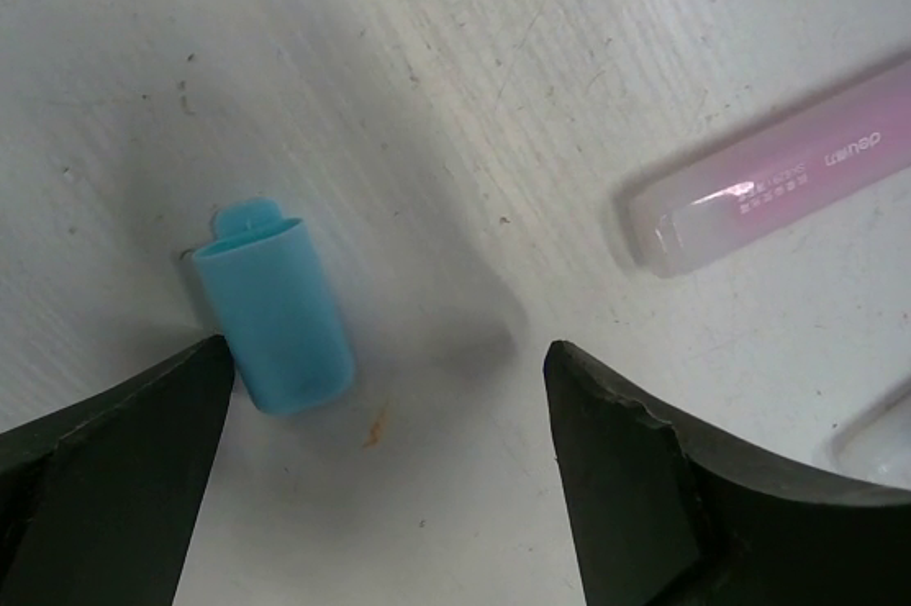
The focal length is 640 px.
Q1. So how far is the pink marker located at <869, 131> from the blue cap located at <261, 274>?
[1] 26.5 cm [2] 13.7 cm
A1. [2]

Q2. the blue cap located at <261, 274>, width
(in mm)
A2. 24 mm

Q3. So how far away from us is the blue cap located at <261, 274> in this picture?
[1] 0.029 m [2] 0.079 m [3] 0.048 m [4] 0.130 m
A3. [4]

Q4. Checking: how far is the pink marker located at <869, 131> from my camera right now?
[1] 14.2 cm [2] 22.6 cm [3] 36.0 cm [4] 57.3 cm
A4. [1]

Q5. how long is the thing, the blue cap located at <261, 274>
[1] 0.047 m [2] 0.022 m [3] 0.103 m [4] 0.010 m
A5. [1]

